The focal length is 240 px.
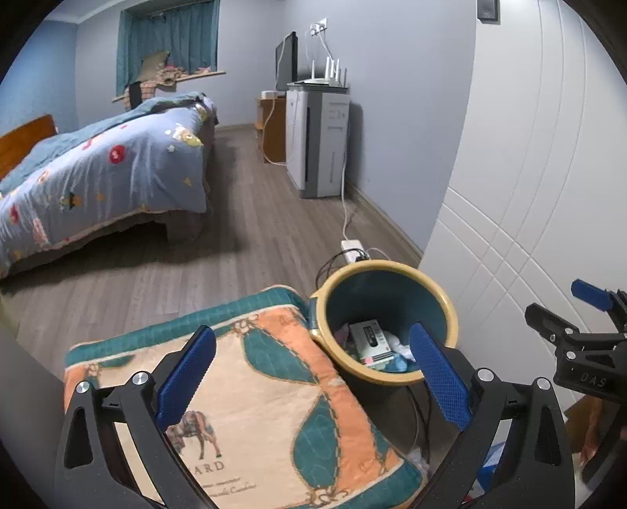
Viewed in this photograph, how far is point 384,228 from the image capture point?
1.026 meters

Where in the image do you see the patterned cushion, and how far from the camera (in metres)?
[255,392], 0.304 metres

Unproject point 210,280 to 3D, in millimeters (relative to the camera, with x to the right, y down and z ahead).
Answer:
(-359, 76, 783)

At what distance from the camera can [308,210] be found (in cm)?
116.3

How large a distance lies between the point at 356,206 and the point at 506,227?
2.973 feet

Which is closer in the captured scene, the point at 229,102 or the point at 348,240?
the point at 348,240

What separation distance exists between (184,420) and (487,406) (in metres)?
0.370

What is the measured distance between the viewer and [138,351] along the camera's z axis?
0.314 meters

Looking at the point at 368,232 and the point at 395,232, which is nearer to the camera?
the point at 395,232

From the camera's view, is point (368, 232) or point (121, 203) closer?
point (121, 203)

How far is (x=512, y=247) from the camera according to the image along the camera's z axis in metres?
0.333

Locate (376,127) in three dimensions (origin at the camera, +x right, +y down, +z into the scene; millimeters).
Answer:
(276, -580, 930)

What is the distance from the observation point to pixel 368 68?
832 millimetres

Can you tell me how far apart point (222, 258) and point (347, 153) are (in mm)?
856

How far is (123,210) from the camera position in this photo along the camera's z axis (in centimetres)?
70.1

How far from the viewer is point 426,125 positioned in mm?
654

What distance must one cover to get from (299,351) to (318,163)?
3.314 ft

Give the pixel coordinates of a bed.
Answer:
[98,176]

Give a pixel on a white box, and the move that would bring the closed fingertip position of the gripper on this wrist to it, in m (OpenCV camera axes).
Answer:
(370, 341), offset (0.128, 0.150, 0.378)

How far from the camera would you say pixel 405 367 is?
500 millimetres
